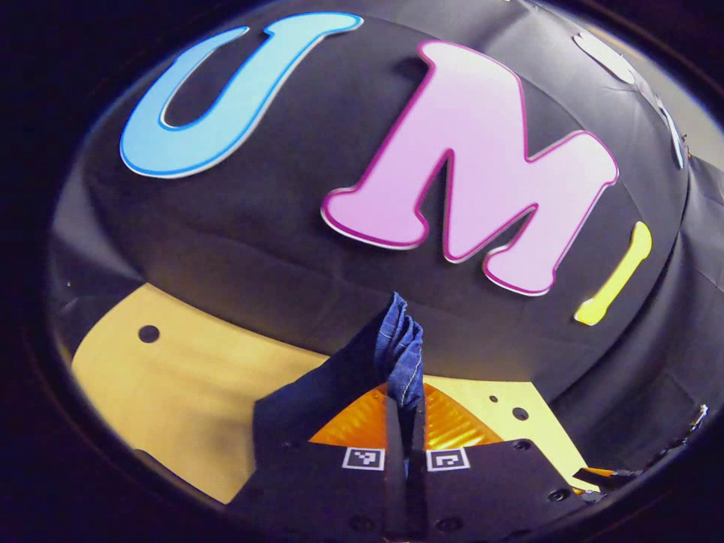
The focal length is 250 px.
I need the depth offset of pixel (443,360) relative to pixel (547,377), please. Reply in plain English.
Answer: I'd say -6.4 centimetres.
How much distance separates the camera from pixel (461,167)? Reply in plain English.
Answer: Maybe 20.4 centimetres.
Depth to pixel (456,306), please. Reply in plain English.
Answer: I'd estimate 30.4 centimetres.
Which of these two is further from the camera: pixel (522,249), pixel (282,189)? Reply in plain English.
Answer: That would be pixel (522,249).
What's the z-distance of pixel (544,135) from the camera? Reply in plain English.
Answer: 17.1 centimetres, roughly.
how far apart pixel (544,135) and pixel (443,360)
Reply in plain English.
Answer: Around 43.3 centimetres.
